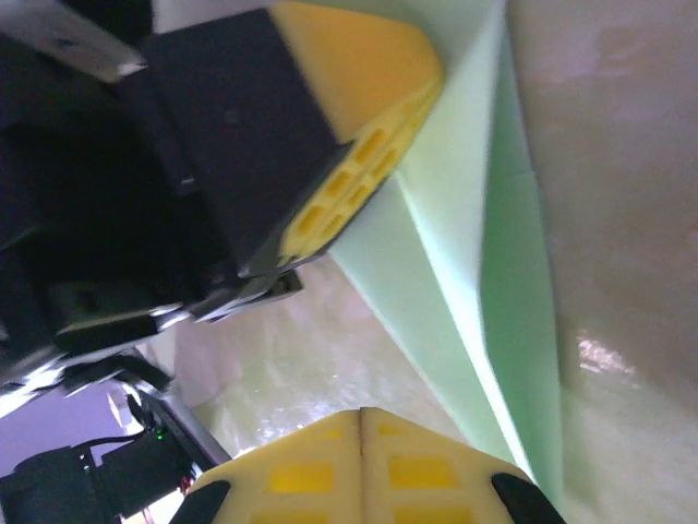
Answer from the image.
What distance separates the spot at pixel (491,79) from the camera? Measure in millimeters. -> Maybe 103 mm.
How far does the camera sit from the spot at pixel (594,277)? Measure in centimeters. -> It's about 9.7 cm away.
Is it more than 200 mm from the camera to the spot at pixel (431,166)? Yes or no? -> no
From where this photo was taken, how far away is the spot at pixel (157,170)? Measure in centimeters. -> 10.6 cm or so.
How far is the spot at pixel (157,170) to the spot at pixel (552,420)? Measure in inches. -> My estimate is 4.8 in.
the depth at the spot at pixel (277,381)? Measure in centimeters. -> The depth is 23.2 cm.
